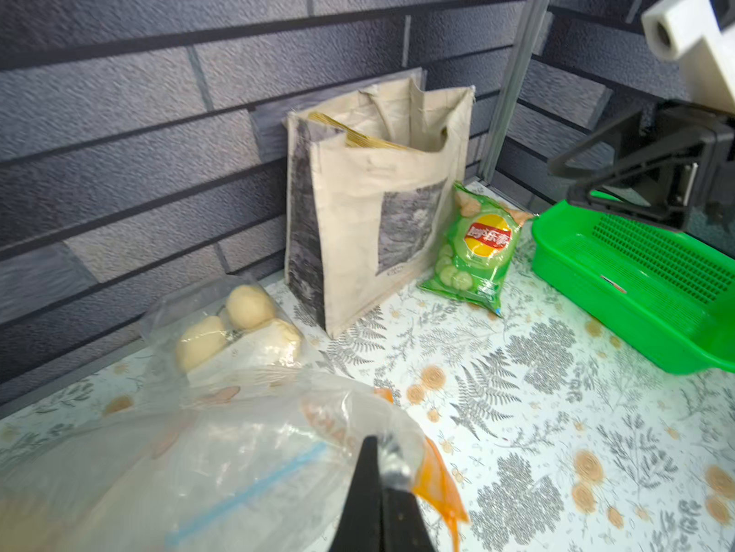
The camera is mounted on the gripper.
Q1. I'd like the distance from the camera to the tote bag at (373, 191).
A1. 16.1 inches

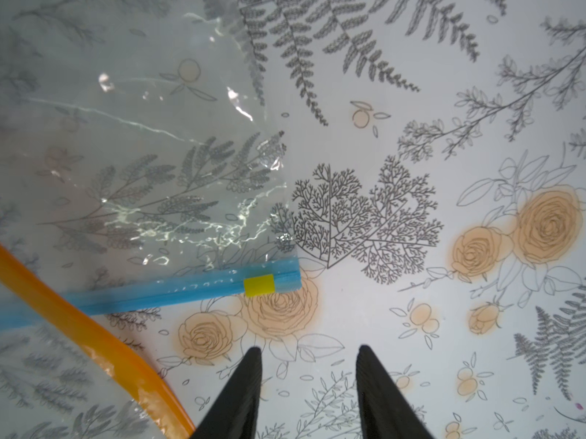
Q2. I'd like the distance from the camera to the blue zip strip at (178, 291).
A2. 4.8 inches

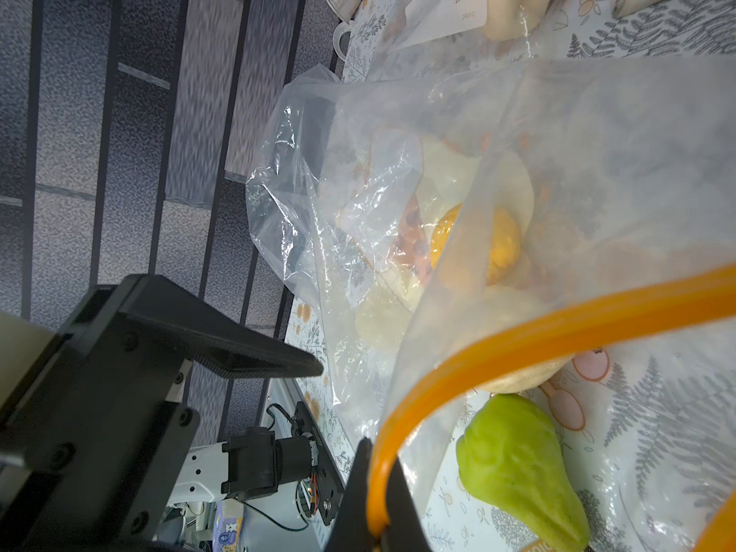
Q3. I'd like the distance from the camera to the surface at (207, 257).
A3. 25.7 inches

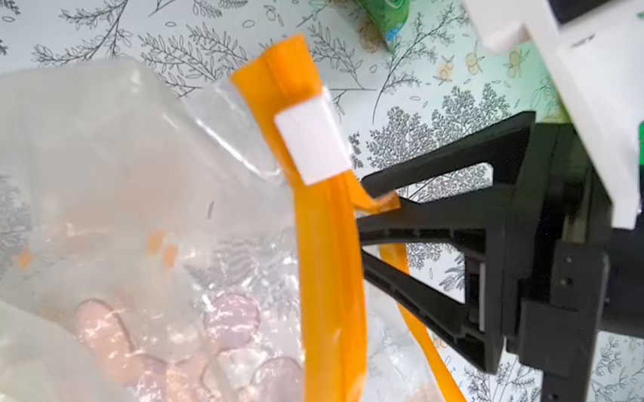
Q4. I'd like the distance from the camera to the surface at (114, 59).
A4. 10.5 inches

